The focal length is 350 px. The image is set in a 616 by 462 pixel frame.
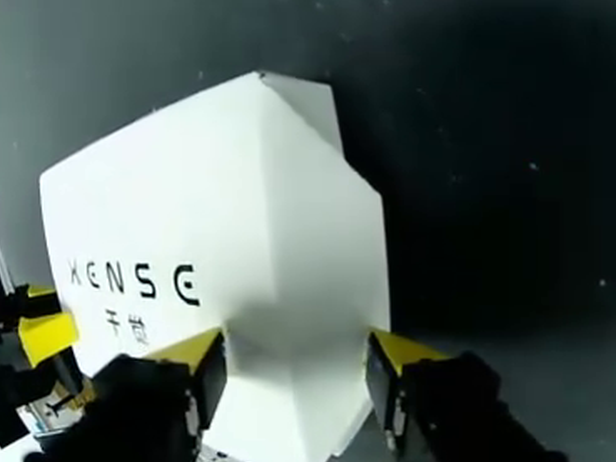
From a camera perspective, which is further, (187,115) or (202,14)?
(202,14)

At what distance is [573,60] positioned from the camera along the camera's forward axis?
7.9 cm

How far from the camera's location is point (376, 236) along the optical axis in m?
0.121

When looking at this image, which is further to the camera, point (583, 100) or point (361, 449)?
point (361, 449)

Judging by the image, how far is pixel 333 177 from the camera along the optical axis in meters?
0.105

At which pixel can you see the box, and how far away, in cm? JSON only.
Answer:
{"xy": [219, 256], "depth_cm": 10.5}

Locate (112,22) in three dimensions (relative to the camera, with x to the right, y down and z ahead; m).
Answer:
(-0.124, -0.130, 0.167)

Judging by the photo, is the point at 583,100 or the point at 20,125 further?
the point at 20,125

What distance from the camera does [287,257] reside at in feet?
0.319

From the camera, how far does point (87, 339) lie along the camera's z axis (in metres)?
0.184

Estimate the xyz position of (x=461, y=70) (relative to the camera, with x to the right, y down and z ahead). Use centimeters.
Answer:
(5.1, -5.1, 9.8)

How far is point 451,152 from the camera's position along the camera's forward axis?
0.109 m

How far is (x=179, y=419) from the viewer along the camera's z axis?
65 millimetres

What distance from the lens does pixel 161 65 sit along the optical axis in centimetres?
15.7

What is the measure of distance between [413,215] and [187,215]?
7.8 centimetres

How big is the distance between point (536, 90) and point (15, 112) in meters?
0.474

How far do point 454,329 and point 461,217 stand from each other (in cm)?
4.5

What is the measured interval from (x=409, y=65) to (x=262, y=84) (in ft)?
0.168
